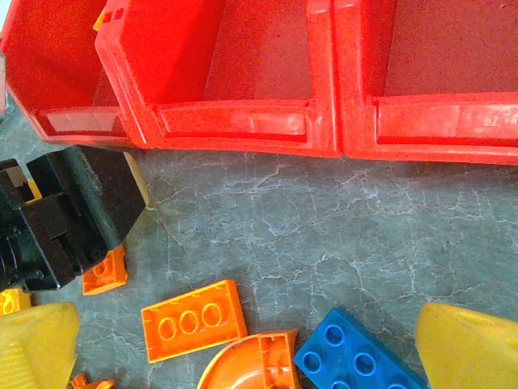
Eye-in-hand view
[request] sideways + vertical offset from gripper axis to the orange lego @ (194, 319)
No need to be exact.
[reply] 31 mm left and 79 mm down
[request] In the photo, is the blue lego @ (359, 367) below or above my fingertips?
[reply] below
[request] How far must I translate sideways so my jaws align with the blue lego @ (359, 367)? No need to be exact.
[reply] 47 mm right
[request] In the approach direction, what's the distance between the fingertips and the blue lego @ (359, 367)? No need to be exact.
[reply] 26 mm
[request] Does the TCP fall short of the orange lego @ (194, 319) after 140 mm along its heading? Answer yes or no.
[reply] no
